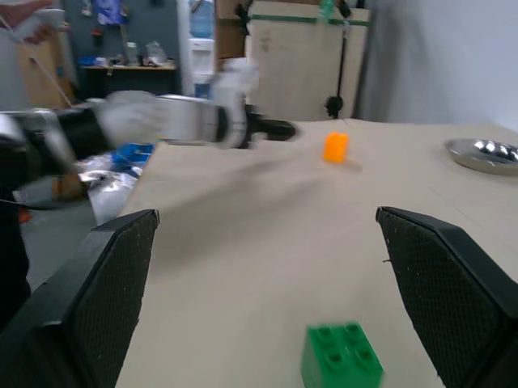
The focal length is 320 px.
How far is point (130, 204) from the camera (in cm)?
41.7
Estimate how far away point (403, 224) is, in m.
0.088
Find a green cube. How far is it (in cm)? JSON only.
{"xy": [341, 357], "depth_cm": 16.8}
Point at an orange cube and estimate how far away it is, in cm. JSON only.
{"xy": [336, 145], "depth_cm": 52.6}
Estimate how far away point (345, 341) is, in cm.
17.9
